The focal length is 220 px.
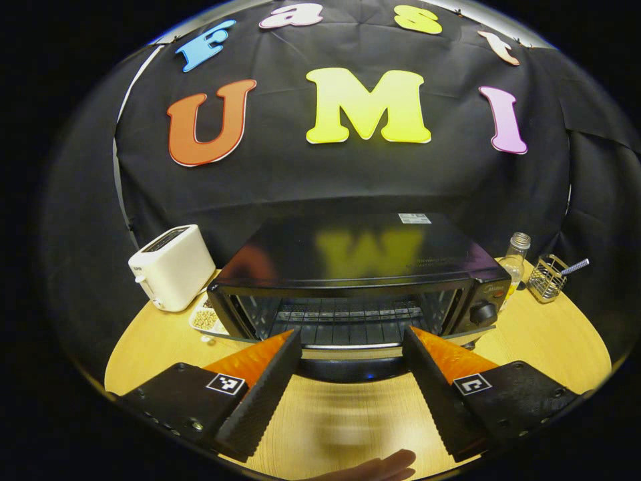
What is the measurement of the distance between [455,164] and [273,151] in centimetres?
47.4

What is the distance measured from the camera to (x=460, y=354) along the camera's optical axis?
8.3 cm

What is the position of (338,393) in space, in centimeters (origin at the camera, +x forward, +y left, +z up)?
(21.5, -1.3, -23.1)

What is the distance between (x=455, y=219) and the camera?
510mm

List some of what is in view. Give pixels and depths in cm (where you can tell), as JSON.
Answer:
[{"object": "clear bottle", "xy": [516, 262]}, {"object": "electric oven", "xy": [358, 281], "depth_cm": 17.4}, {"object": "knob", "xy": [483, 312], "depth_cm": 15.9}, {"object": "wire holder", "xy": [545, 278]}, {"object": "wooden table", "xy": [531, 340]}, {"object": "wire rack", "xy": [345, 319]}]

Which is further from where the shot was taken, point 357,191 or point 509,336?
point 357,191

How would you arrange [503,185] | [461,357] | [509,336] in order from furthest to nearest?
1. [503,185]
2. [509,336]
3. [461,357]

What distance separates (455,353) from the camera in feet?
0.282

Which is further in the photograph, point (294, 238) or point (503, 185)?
point (503, 185)

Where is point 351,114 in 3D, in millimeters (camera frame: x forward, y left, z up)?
(440, -62, 355)

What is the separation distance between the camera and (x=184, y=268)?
1.337 ft

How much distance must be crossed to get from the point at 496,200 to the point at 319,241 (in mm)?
577

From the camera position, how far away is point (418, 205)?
505 millimetres

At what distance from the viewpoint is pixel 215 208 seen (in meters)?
0.545

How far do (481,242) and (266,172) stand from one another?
2.181ft

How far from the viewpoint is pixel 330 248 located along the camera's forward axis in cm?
23.7

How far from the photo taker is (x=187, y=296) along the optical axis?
1.305 ft

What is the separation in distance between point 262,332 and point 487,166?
691 millimetres
